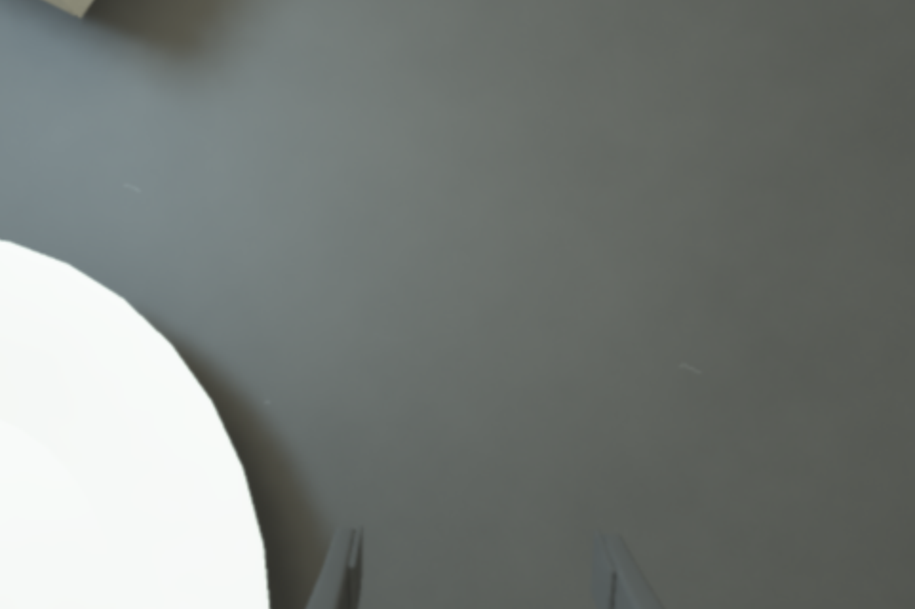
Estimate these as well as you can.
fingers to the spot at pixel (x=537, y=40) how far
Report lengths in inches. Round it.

7in

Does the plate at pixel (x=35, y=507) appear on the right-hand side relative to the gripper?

No

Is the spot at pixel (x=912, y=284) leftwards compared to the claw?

No

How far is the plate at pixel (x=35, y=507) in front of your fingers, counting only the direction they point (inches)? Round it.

3in

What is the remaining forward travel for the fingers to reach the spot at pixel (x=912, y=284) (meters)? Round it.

0.08m

